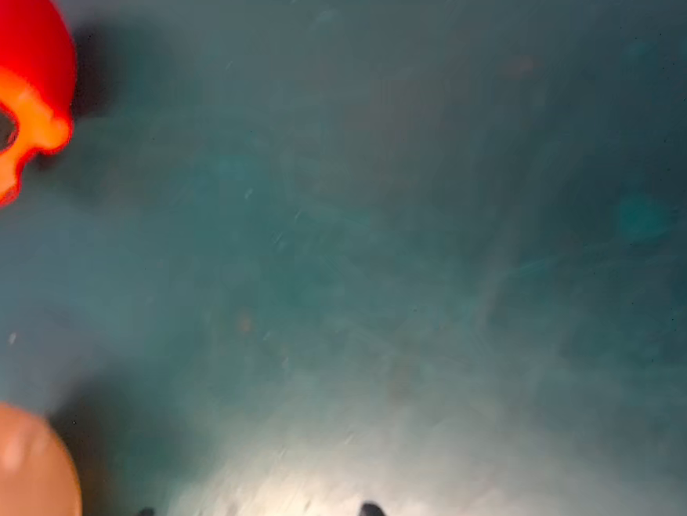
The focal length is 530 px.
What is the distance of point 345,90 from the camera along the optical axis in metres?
0.206

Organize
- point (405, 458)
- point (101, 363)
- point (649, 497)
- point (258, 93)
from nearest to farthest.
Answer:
point (649, 497) → point (405, 458) → point (258, 93) → point (101, 363)

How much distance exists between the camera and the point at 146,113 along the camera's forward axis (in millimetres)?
245

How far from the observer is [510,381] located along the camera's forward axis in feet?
0.595

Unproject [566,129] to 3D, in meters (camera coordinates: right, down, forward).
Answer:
(0.066, -0.037, 0.179)

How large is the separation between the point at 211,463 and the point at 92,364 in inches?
3.29

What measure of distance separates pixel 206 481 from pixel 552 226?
0.164 m

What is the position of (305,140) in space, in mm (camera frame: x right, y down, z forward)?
(-17, -44, 212)

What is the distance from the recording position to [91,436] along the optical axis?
0.824ft

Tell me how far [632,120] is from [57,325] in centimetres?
26.5

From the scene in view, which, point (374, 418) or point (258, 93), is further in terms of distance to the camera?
point (258, 93)

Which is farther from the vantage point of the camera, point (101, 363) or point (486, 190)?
point (101, 363)

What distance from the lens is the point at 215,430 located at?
222mm

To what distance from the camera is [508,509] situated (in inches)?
7.09

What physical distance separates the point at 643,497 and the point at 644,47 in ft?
0.392

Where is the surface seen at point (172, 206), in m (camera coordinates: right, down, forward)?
(-0.081, -0.023, 0.236)

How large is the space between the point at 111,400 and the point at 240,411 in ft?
0.252

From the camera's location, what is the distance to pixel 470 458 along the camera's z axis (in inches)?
7.27

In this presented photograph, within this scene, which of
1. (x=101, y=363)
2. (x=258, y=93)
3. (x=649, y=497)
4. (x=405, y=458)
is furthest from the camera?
(x=101, y=363)

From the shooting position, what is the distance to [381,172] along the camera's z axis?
0.655 feet

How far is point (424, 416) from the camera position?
19.0 centimetres

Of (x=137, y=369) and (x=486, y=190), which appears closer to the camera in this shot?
(x=486, y=190)

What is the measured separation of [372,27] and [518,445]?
5.66 inches
